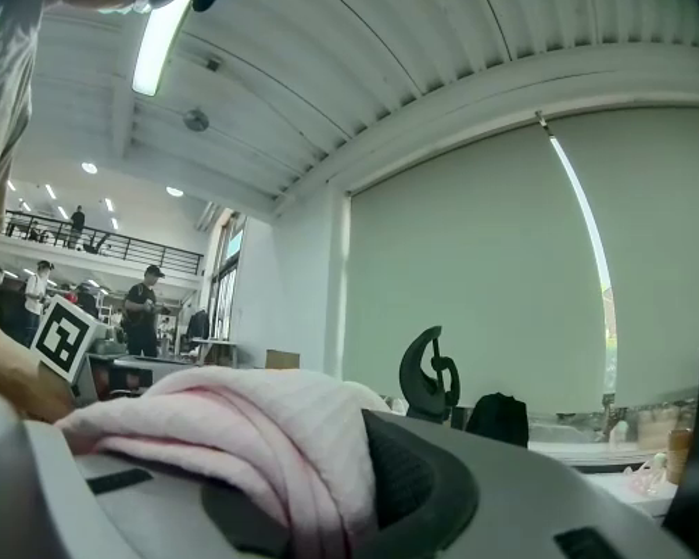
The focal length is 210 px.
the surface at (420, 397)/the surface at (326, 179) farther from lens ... The surface at (326, 179).
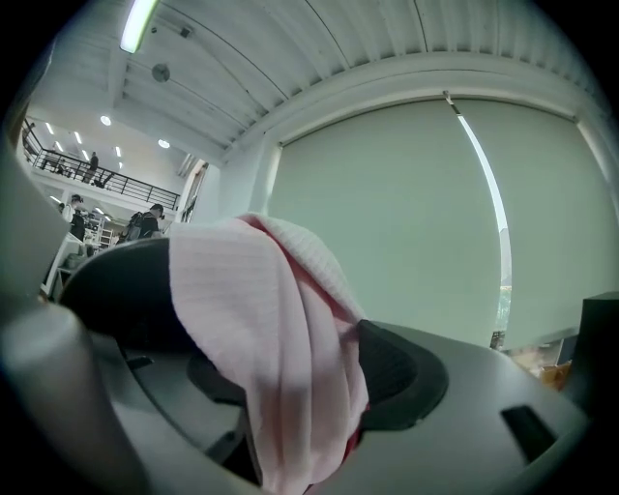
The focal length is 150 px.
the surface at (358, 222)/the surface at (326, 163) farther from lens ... The surface at (326, 163).
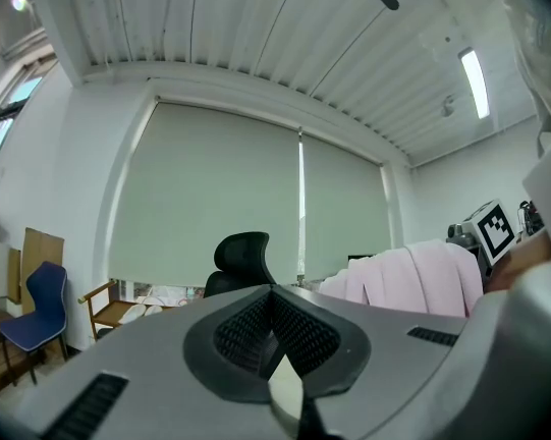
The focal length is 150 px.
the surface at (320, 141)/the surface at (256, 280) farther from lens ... The surface at (320, 141).
